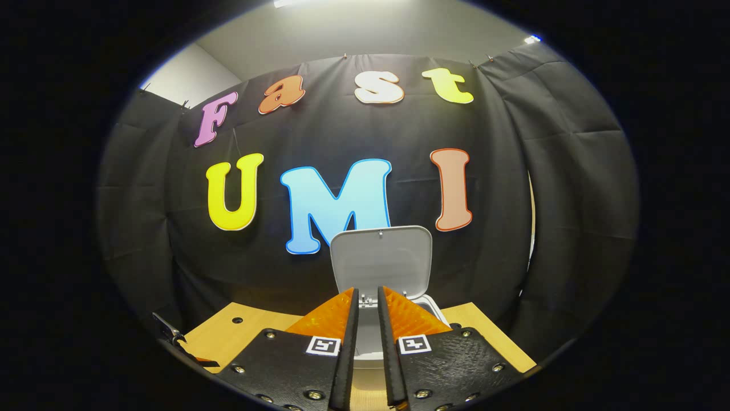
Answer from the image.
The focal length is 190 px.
Is the spot at [387, 265] at a shallower depth than the spot at [477, 225]?
Yes

Checking: how far is the spot at [364, 146] from my camera right now? [centimetres] Round it.
53 centimetres

Depth estimate for the spot at [465, 138], please. [centimetres] Round it.
53 centimetres

distance the spot at [445, 140] and the spot at [304, 97]
[centimetres] Round it.
55 centimetres

Need depth of the spot at [445, 140] from the camera. [centimetres] Round it.
53 centimetres

What's the z-distance of the spot at [482, 246] from the camera? [centimetres] Round it.
56 centimetres

